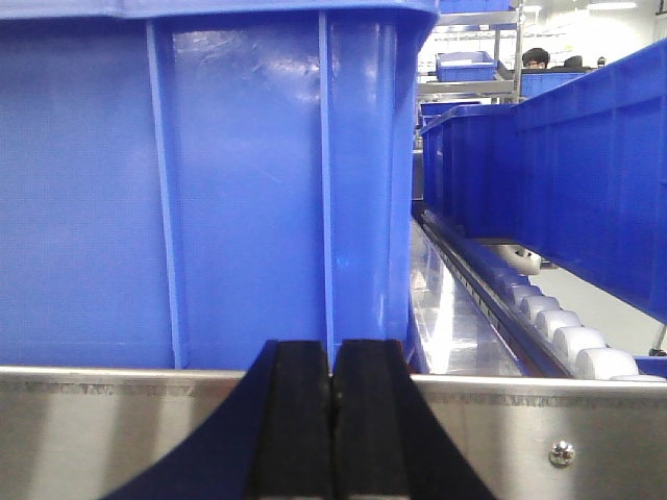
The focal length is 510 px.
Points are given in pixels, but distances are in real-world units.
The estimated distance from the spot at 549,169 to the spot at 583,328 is 8.7 inches.
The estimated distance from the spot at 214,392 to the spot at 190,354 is 0.8 inches.
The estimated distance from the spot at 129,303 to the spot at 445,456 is 6.9 inches.
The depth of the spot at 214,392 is 8.6 inches.
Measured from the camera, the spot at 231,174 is 8.1 inches away.
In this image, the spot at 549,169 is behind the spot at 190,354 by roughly 9.9 inches.
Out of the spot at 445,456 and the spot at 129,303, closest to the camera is the spot at 445,456.
